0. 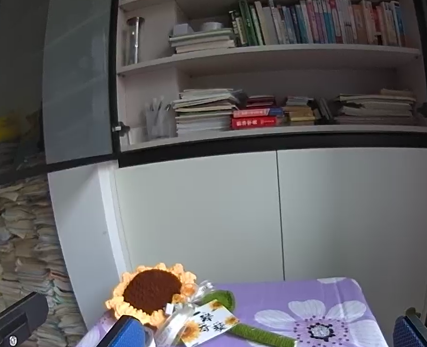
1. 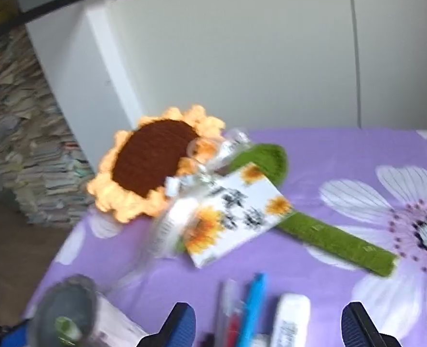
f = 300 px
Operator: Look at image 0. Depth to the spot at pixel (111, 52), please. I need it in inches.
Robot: 36.2 inches.
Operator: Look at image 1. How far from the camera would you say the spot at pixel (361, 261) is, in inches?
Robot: 8.9 inches.
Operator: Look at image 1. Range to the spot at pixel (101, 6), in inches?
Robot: 23.8 inches.
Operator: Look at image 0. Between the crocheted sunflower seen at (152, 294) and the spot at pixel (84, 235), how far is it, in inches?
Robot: 19.1 inches.
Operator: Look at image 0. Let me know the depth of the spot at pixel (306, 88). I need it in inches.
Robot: 43.9 inches.
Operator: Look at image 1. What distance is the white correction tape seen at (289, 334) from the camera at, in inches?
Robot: 7.5 inches.
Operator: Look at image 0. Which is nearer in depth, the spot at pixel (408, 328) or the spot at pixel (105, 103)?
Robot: The spot at pixel (408, 328).
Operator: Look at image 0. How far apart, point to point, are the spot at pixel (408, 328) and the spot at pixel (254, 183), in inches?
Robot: 31.2 inches.
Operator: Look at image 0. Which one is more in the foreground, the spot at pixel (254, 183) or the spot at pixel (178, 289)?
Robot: The spot at pixel (178, 289).
